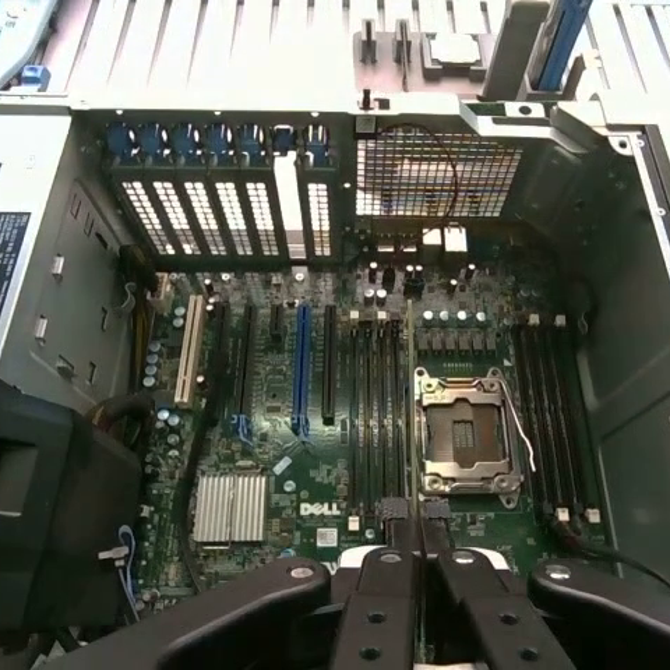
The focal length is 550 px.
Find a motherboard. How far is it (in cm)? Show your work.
Pixel: (378, 383)
Edge pixels: (148, 445), (579, 399)
Span in pixels = √((579 − 148)² + (445 − 399)²) = 433 px
Actual span ≈ 31.3 cm
Depth = focal length × actual span ÷ span in pixels = 550 × 31.3 ÷ 433 = 39.8 cm
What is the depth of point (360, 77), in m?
0.565
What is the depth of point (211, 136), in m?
0.339
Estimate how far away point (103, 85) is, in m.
0.553
